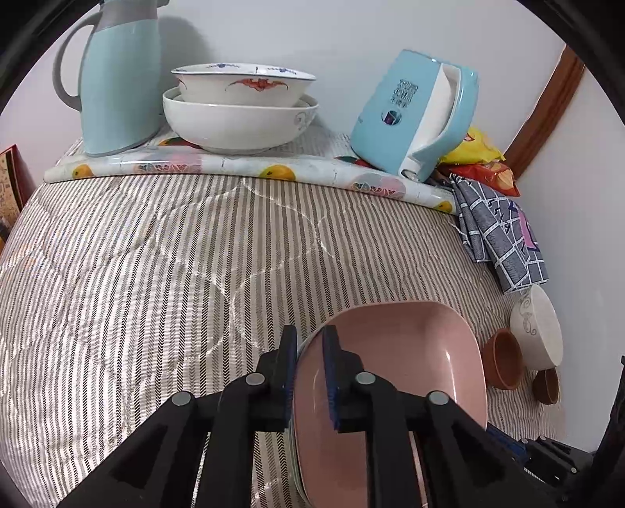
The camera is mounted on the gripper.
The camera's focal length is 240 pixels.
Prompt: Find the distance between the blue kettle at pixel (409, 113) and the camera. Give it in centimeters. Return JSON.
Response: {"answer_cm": 24.2}

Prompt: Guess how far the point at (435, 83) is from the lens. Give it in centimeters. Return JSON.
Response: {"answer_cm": 19.7}

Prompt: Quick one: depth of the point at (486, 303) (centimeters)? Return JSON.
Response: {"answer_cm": 25.3}

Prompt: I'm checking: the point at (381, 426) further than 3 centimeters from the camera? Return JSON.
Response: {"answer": true}

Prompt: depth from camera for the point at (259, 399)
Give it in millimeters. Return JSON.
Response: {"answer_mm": 71}

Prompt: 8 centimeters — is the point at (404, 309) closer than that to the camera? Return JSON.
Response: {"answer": false}

